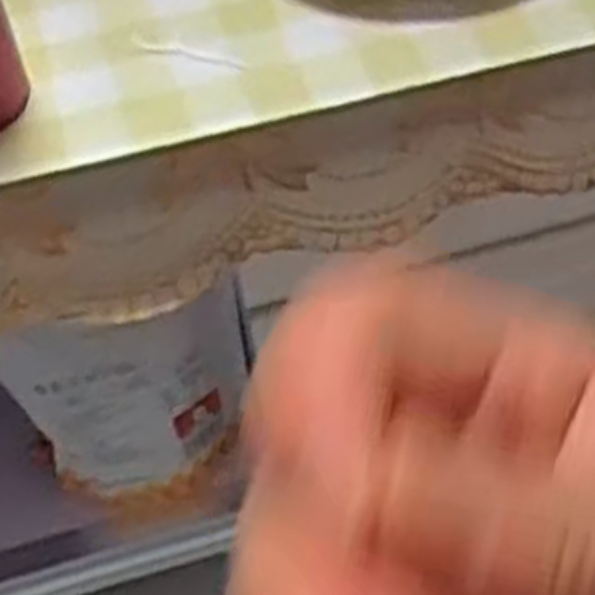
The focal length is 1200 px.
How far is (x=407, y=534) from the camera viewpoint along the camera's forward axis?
13.8cm

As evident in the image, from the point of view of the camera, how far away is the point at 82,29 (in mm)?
619

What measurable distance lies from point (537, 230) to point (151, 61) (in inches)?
11.14

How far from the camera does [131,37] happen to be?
2.021 feet

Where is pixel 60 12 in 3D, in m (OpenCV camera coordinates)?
(-0.122, -0.148, 0.627)

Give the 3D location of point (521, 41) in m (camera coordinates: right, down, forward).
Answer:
(0.113, -0.130, 0.597)

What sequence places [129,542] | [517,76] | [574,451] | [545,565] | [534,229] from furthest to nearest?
[129,542] → [534,229] → [517,76] → [574,451] → [545,565]

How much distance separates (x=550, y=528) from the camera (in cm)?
15.3

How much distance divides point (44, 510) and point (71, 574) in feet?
0.20

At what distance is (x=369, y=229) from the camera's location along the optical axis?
639 mm

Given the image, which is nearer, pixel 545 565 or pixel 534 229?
pixel 545 565

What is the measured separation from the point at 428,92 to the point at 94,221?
0.18 m

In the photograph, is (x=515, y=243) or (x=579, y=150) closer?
(x=579, y=150)

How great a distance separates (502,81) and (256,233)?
147 mm

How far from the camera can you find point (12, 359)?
0.75 m

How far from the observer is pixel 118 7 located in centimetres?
63.4

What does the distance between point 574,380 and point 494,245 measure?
589 millimetres

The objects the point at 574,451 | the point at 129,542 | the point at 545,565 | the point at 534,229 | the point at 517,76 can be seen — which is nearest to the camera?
the point at 545,565

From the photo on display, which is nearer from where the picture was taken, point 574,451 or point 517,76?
point 574,451

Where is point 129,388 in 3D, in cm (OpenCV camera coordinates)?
(-10.8, 5.9, 78.6)

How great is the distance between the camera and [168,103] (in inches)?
23.00

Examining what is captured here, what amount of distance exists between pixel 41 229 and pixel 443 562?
1.516 feet

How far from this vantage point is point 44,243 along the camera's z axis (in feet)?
1.90
